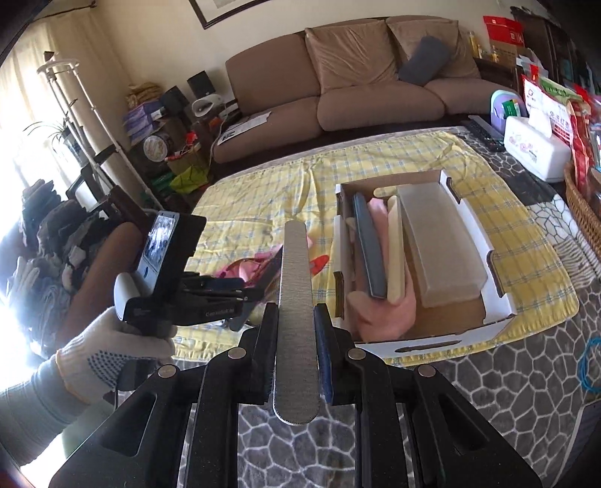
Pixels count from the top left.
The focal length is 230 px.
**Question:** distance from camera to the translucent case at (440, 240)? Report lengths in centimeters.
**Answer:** 23.1 centimeters

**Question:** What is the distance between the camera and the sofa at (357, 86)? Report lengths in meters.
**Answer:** 1.075 meters

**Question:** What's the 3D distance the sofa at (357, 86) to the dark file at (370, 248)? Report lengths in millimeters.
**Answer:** 1272 millimeters

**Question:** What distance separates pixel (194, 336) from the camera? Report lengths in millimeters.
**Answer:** 313 millimeters

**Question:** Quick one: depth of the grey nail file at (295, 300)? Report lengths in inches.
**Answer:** 5.0 inches

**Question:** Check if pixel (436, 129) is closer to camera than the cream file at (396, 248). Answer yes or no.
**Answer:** No

